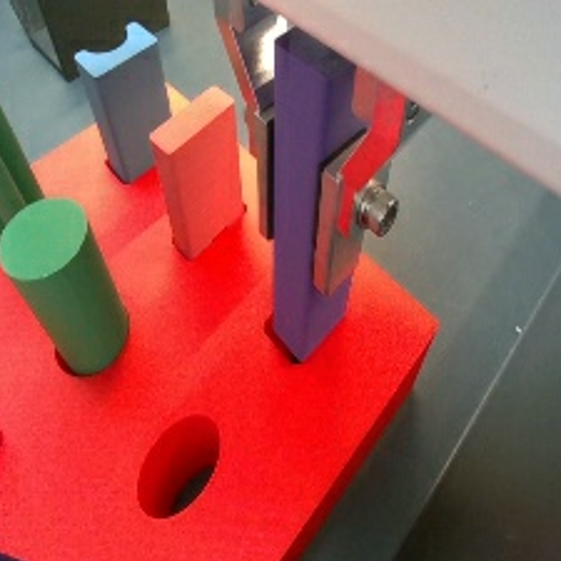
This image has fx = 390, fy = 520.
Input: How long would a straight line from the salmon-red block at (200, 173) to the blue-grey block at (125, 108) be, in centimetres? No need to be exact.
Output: Somewhere around 6 cm.
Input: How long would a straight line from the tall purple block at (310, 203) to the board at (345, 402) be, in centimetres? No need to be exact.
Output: Somewhere around 7 cm.
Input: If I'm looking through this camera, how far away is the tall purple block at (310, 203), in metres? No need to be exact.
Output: 0.13 m.
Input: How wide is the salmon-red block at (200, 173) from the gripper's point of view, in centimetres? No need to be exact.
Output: The salmon-red block at (200, 173): about 4 cm.
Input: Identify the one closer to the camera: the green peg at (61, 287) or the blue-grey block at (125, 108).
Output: Should be the green peg.
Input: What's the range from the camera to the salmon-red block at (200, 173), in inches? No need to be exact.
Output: I'd say 7 in.
